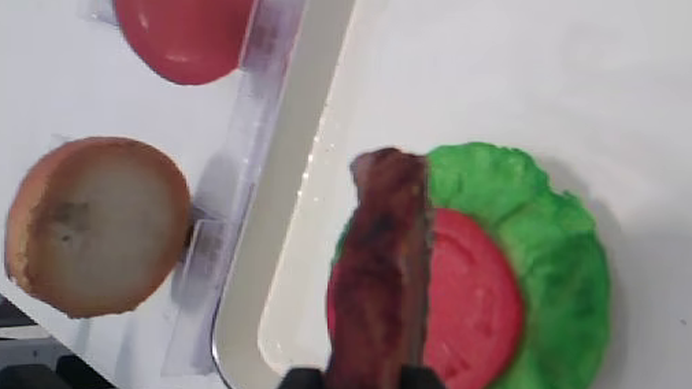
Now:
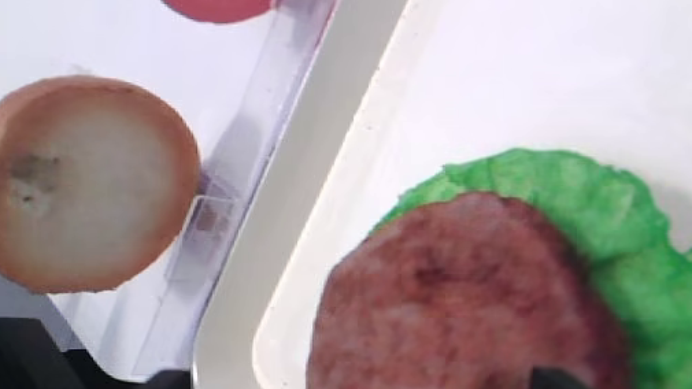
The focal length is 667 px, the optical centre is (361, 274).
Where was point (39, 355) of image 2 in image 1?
out of view
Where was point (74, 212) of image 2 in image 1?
[100, 247]
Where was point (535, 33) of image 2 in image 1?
[441, 64]
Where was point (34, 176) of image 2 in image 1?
[70, 219]
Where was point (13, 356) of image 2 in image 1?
out of view
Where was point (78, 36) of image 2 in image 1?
[56, 110]
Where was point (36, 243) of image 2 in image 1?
[73, 274]
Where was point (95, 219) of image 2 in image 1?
[116, 251]
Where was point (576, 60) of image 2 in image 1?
[472, 80]
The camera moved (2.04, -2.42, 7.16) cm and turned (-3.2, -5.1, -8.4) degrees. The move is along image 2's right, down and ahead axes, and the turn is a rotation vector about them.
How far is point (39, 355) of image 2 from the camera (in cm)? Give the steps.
Match in image 1: out of view, so can't triangulate
Depth by eye ≈ 41.4 cm
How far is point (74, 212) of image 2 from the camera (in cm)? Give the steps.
Match in image 1: (100, 247)
Lens distortion: small
Corrected for the turn = (100, 247) rotated by (3.2, 5.1, 8.4) degrees = (174, 178)
Shift in x = 174 − 74 = 100 px
Pixels from centre = 174 − 361 = -187 px
Depth = (focal length × move right − pixels from centre × move ahead) ÷ shift = (667 × 2.04 − (-187) × 7.16) ÷ 100 = (1360.68 − (-1338.92)) ÷ 100 = 2699.6 ÷ 100 = 27.0 cm
